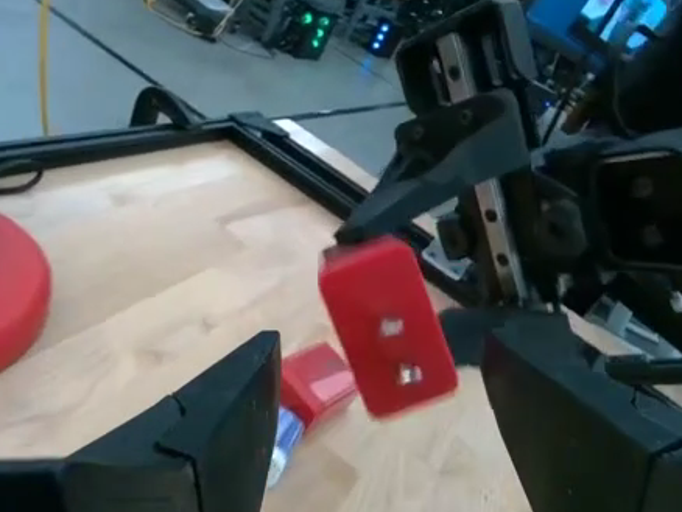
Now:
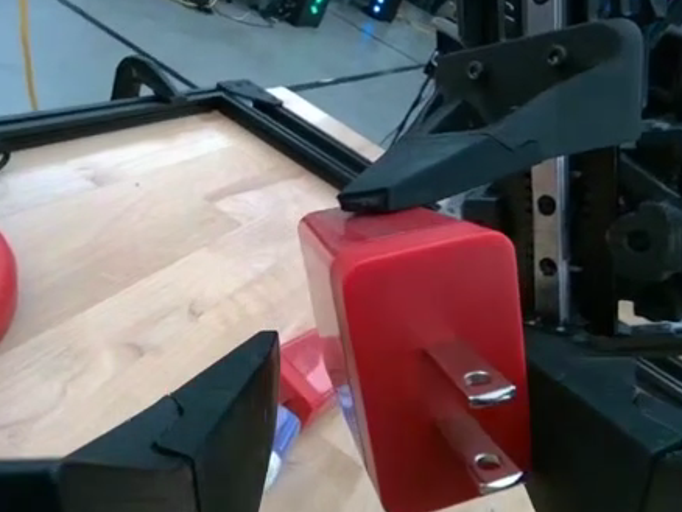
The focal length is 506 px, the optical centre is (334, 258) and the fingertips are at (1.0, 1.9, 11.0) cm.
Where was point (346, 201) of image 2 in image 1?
[340, 237]
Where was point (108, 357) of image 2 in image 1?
[129, 362]
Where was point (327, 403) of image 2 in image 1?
[328, 411]
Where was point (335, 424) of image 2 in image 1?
[333, 431]
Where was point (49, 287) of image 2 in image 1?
[77, 295]
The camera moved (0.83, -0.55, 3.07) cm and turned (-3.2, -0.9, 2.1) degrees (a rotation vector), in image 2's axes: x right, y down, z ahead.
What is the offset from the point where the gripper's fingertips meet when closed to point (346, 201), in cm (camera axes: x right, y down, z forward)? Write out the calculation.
Same point in image 1: (340, 237)
Lens distortion: small
Corrected for the turn = (340, 237) rotated by (3.2, 0.9, -2.1) degrees = (347, 208)
Shift in y = 208 - 201 = 7 px, too small to triangulate
Estimated depth ≈ 10.5 cm
Right of the camera = (x - centre x) * depth / focal length = (346 - 334) * 10.5 / 506 = 0.2 cm
Down from the camera = (y - centre y) * depth / focal length = (201 - 258) * 10.5 / 506 = -1.2 cm
From the fingertips = (right, down, depth) - fingertips = (0.2, -1.2, 10.5) - (1.0, 1.9, 11.0) = (-0.8, -3.1, -0.5) cm
Between the fingers? no
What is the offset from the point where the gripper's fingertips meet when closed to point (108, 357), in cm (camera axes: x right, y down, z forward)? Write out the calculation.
Same point in image 1: (129, 362)
Lens distortion: small
Corrected for the turn = (129, 362) rotated by (3.2, 0.9, -2.1) degrees = (144, 339)
Shift in x = 144 - 108 = 36 px
Pixels from centre = 144 - 334 = -190 px
Depth = (focal length * move right - pixels from centre * move ahead) / shift = (506 * 0.83 - (-190) * 3.07) / 36 = (419.98 - (-583.3)) / 36 = 1003.28 / 36 = 27.9 cm
Right of the camera = (x - centre x) * depth / focal length = (108 - 334) * 27.9 / 506 = -12.5 cm
Down from the camera = (y - centre y) * depth / focal length = (357 - 258) * 27.9 / 506 = 5.5 cm
From the fingertips = (right, down, depth) - fingertips = (-12.5, 5.5, 27.9) - (1.0, 1.9, 11.0) = (-13.5, 3.6, 16.9) cm
Between the fingers? no
